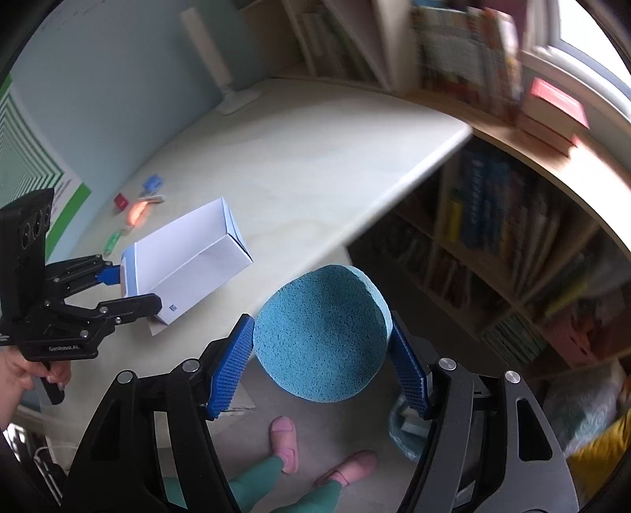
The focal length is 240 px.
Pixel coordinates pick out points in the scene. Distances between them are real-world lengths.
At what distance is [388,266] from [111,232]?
1.00 m

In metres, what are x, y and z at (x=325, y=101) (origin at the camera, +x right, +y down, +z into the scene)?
(0.012, -0.300, 0.398)

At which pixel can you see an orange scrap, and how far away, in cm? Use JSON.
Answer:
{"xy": [136, 211], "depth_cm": 38.0}

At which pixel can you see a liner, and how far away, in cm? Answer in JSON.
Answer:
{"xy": [406, 430], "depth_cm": 59.6}

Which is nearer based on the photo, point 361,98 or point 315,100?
point 361,98

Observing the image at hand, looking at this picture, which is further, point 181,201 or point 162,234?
point 181,201

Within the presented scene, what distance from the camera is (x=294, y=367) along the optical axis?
0.11 meters

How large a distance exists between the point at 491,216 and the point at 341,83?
1.494 feet

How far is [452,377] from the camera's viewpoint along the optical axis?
0.215 ft

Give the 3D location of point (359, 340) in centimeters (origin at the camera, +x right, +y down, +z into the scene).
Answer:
(1.8, 3.8, 10.6)

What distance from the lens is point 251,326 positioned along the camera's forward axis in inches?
4.47

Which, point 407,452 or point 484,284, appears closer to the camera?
point 407,452

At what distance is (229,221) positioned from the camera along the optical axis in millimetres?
172

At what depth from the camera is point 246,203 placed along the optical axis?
0.30 metres

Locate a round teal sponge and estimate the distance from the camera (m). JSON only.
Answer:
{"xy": [322, 332], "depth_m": 0.113}

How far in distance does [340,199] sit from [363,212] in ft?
0.11

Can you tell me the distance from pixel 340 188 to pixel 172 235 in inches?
7.09

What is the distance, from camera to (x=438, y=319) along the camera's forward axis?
0.84m

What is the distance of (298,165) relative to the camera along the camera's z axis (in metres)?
0.31

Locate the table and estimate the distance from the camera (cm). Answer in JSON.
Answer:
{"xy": [316, 166], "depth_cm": 29.6}

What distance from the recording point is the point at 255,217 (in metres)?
0.28
